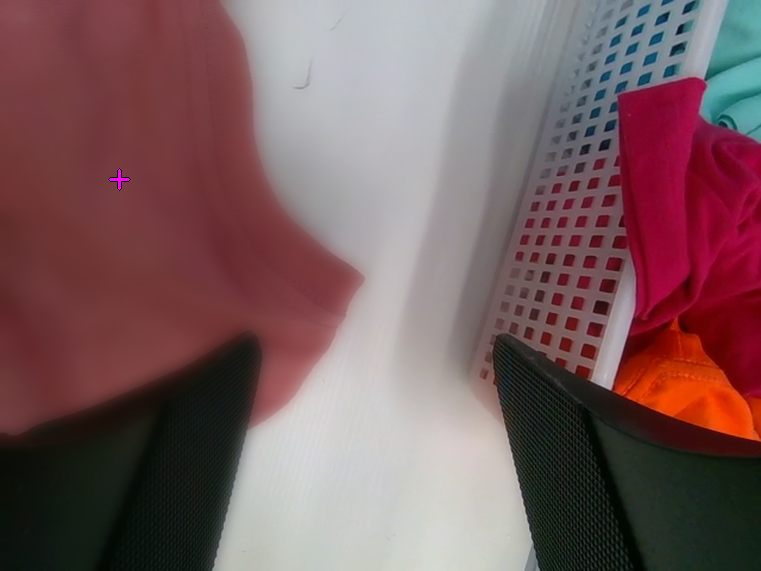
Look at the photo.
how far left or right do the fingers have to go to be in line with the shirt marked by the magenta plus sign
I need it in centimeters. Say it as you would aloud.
Left ten centimetres.
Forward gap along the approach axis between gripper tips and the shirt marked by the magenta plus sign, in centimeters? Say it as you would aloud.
Six centimetres.
